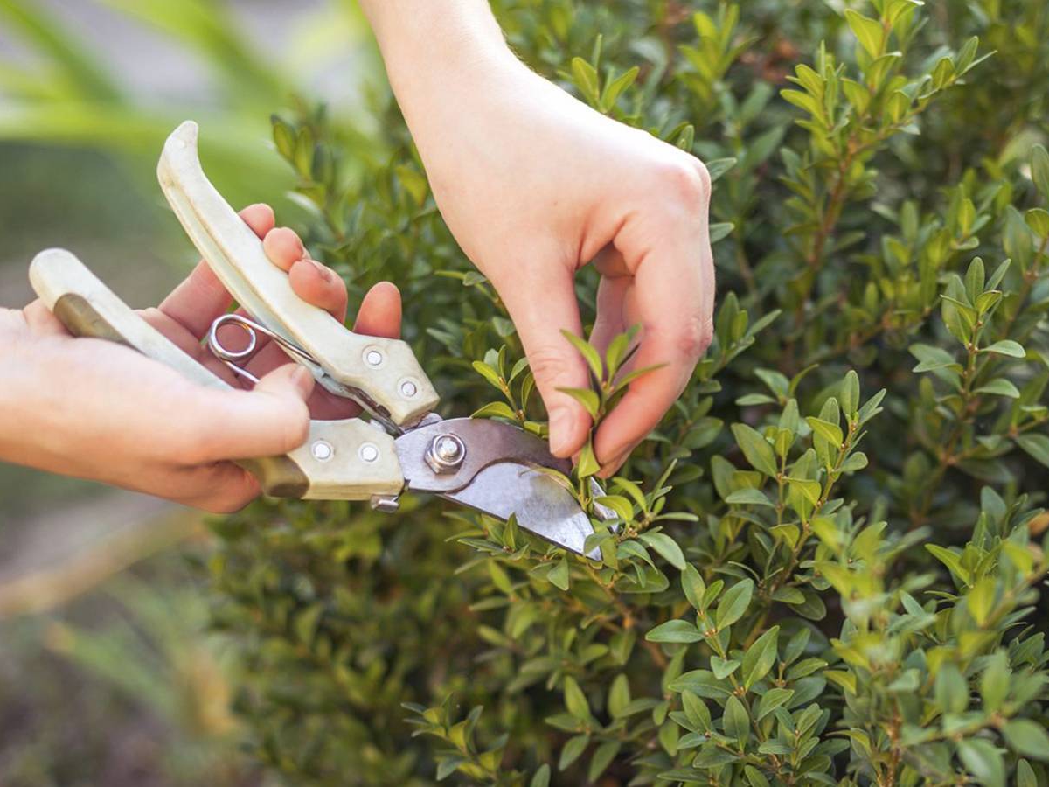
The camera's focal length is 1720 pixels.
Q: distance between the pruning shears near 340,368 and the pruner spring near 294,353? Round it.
2 cm
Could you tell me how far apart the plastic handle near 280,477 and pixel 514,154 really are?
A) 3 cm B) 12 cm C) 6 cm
B)
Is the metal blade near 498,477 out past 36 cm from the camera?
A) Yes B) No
A)
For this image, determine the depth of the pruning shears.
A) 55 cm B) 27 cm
A)
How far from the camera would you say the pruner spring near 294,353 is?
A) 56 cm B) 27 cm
A)
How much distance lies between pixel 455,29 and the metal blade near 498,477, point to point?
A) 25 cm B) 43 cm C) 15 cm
C)
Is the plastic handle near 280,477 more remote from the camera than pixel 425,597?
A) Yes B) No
B)
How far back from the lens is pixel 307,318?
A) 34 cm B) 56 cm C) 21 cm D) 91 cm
B)
